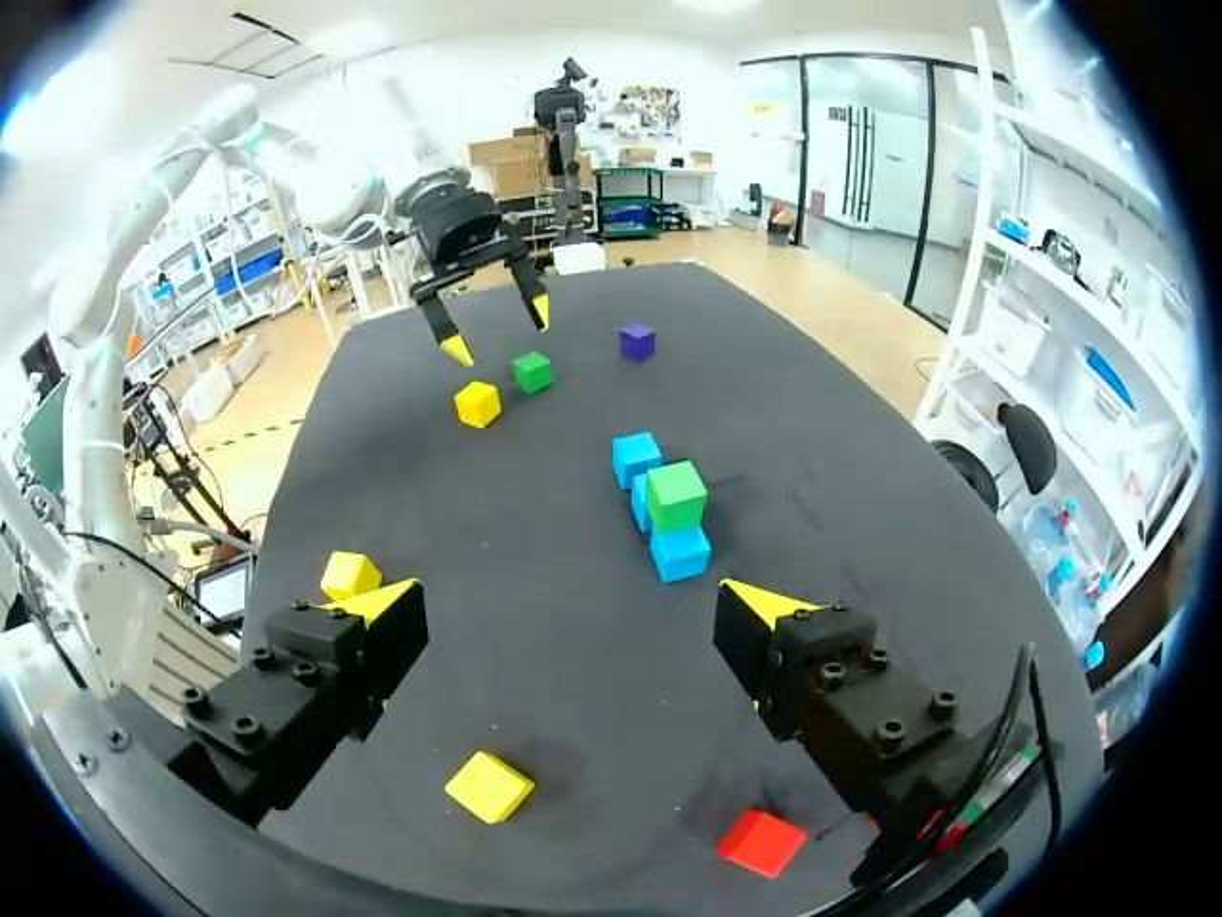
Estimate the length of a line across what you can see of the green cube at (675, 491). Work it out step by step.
Actual size: about 3.9 cm
Edges: (669, 467), (684, 528)
Size in pixels = sqrt((684 - 669)^2 + (528 - 467)^2) = 63 px
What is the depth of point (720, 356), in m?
0.456
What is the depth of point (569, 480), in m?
0.324
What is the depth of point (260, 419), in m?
1.722
